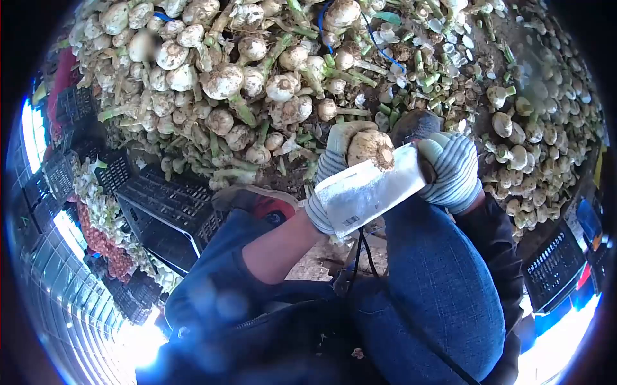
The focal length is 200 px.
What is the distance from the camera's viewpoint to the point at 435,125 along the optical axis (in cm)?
31.5

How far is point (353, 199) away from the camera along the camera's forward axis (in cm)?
17.2

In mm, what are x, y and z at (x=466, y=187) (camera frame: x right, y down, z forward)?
(191, -14, 193)

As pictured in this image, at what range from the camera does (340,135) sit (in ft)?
0.61

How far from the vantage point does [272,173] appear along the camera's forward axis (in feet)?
1.88

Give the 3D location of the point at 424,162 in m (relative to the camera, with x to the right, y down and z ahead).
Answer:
(0.128, -0.042, 0.202)

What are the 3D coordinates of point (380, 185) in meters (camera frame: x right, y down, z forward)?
(0.064, -0.013, 0.182)

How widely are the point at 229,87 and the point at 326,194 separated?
0.21 metres

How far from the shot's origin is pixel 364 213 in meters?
0.18

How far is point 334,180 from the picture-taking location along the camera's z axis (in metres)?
0.17

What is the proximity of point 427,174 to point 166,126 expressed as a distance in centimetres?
51.7

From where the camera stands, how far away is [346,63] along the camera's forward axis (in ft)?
1.01

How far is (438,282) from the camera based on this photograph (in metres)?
0.15

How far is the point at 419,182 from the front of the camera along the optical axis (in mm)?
202

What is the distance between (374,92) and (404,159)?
10.10 inches
